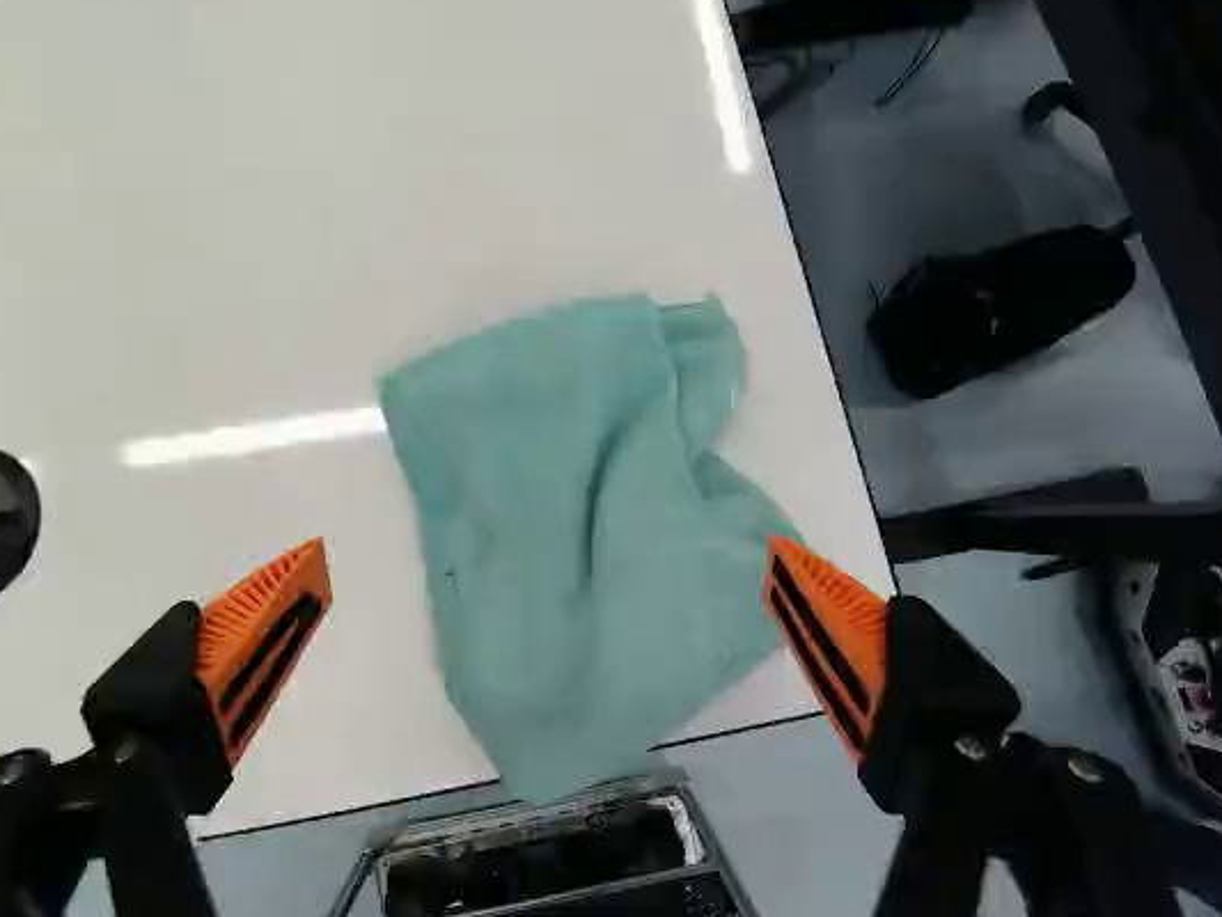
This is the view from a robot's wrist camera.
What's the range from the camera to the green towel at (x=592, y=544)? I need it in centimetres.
28.7 cm
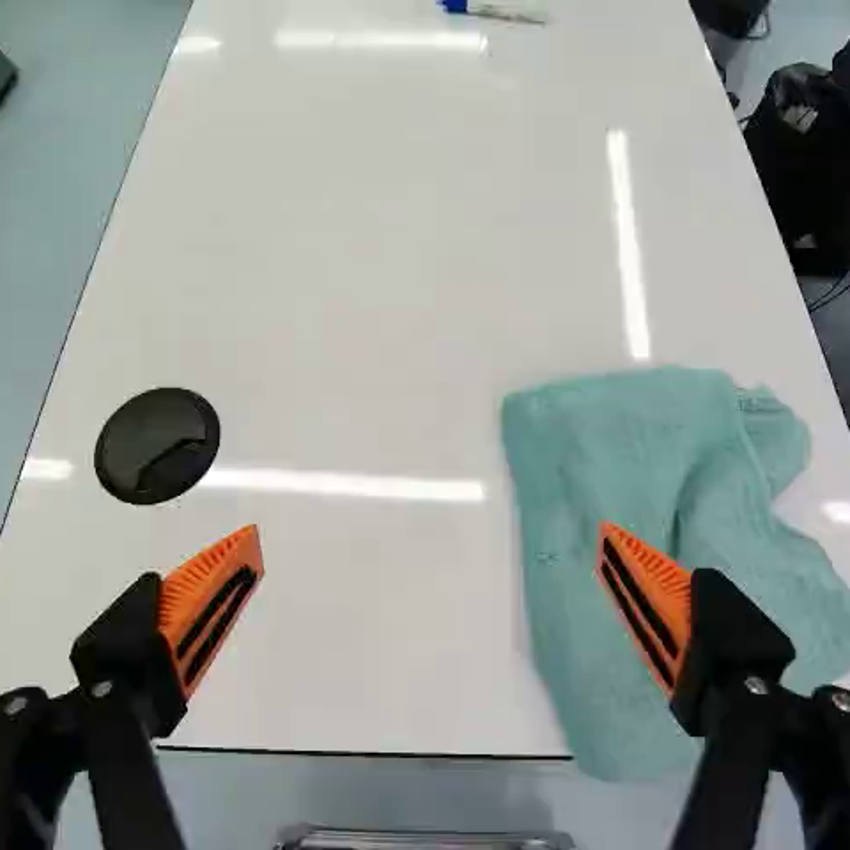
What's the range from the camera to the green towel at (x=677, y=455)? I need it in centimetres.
27.5 cm
